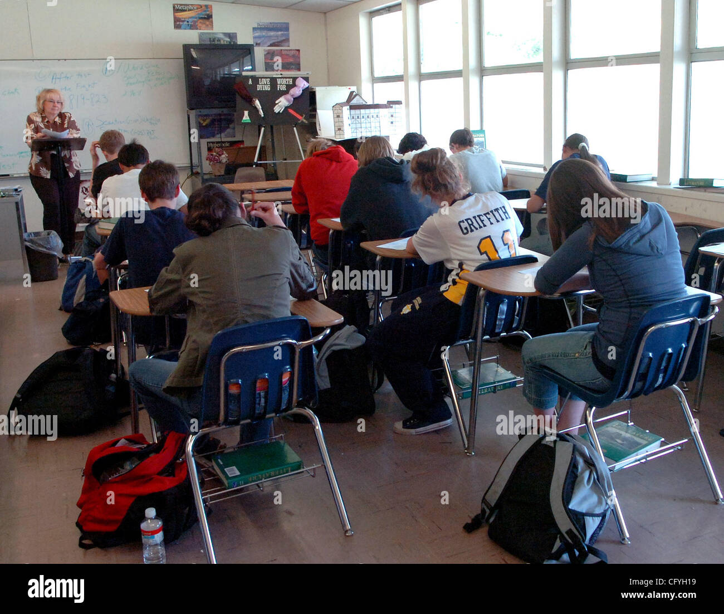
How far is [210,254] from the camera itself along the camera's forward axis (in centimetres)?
225

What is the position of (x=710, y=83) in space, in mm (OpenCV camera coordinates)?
(2152, -1376, 4434)

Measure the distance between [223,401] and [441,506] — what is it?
0.89 metres

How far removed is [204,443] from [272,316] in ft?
2.51

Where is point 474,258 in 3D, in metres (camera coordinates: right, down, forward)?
(0.46, -0.20, 2.94)

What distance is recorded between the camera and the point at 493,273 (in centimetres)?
279

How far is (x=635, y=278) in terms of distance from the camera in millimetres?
2240

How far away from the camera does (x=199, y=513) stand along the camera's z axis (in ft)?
7.18

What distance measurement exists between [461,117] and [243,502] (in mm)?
5049

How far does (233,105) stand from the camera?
315 inches

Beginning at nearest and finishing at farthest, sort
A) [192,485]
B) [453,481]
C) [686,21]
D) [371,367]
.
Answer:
1. [192,485]
2. [453,481]
3. [371,367]
4. [686,21]

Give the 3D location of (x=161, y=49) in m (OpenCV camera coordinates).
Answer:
(-2.17, -2.79, 7.81)

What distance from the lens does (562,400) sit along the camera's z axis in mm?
3074

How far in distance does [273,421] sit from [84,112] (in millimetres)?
5982

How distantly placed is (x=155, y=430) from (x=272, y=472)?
81 cm

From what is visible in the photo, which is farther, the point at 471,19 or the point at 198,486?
the point at 471,19

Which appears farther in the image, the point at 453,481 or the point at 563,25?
the point at 563,25

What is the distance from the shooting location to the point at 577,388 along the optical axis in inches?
93.3

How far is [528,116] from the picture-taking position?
240 inches

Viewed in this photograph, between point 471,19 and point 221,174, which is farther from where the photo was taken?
point 221,174

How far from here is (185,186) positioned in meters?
8.35

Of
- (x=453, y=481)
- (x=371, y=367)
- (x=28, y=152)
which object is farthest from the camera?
(x=28, y=152)
